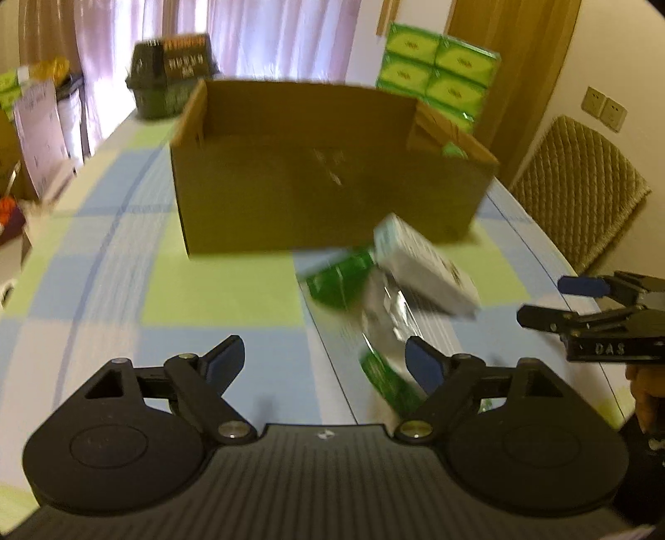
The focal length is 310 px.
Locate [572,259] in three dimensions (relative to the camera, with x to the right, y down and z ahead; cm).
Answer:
(83.1, -2.5, 81.0)

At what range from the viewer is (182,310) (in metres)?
0.283

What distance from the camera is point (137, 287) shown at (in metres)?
0.293

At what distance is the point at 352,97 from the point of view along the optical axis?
456 mm

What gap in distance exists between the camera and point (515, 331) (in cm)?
33.6

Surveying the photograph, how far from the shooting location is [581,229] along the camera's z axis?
774 mm

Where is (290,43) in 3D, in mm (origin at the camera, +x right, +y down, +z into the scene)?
(-198, -1183, 1321)

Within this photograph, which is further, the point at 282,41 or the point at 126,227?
the point at 282,41

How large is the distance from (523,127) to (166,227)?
126.6 cm

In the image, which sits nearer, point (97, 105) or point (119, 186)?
point (119, 186)

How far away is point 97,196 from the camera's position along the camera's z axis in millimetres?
389

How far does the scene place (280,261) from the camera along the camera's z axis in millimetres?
343

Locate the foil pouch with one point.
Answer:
(387, 308)

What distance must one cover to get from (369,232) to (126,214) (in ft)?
1.111

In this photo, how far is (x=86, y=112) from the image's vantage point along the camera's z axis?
123.1cm

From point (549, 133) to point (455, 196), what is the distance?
0.928m

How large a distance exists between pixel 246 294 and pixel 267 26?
1.594m

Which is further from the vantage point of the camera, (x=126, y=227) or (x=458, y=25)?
(x=458, y=25)
